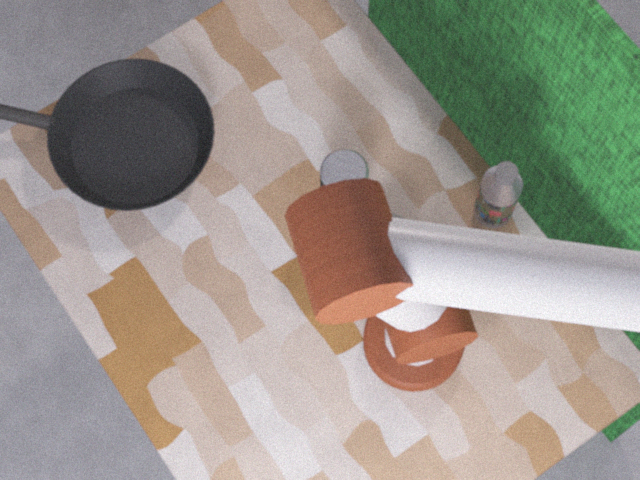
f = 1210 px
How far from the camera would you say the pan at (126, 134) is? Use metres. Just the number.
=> 1.77
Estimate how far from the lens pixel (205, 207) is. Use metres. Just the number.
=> 1.73
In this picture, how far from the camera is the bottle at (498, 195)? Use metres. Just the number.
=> 1.62
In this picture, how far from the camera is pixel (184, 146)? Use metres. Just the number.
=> 1.76
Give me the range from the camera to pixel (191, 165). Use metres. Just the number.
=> 1.75
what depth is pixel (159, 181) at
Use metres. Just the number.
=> 1.74
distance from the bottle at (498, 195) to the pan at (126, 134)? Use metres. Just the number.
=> 0.55
